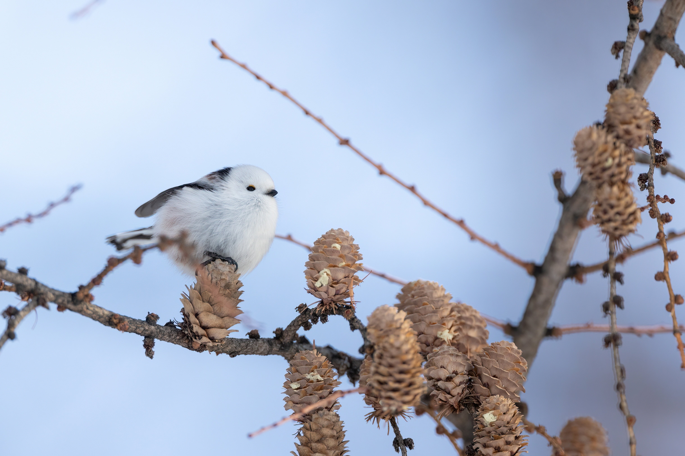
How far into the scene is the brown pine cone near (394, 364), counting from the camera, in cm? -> Around 28.9 cm.
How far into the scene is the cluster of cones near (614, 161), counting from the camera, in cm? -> Around 29.1 cm.
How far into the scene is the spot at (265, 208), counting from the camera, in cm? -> Around 46.2 cm.
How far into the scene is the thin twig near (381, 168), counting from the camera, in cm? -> Around 35.6 cm.
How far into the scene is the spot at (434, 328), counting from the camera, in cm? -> Around 35.0 cm.
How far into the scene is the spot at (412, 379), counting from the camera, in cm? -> Around 29.0 cm.
